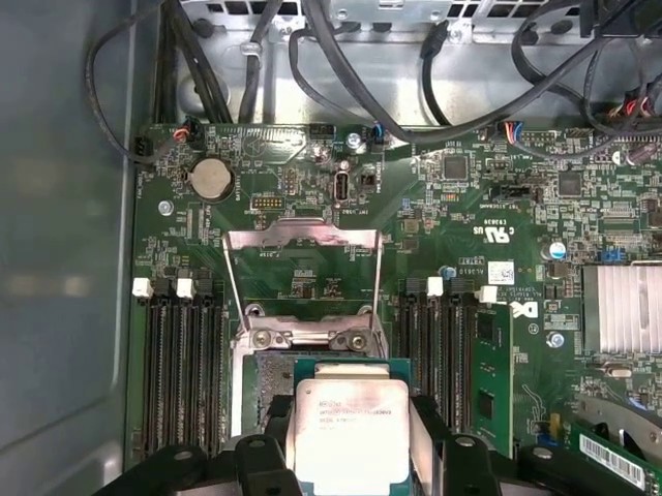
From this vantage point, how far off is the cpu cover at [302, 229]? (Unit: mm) about 205 mm
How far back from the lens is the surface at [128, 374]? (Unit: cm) about 20.0 cm
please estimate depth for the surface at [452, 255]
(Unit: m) about 0.204 m
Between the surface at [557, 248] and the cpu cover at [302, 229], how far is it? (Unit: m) about 0.123 m
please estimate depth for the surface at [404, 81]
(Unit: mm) about 224 mm
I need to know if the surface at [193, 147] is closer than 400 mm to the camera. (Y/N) Y
